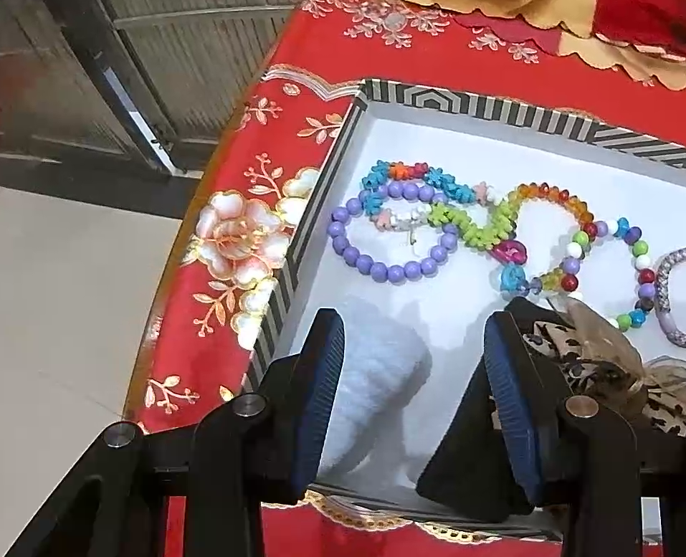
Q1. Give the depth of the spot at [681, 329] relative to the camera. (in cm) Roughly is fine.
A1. 20 cm

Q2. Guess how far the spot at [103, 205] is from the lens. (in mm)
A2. 1335 mm

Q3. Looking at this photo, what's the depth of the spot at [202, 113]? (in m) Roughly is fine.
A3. 1.08 m

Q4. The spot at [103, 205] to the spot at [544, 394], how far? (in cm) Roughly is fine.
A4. 154 cm

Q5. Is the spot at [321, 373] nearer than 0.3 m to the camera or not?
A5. Yes

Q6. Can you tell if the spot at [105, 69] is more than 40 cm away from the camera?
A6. Yes

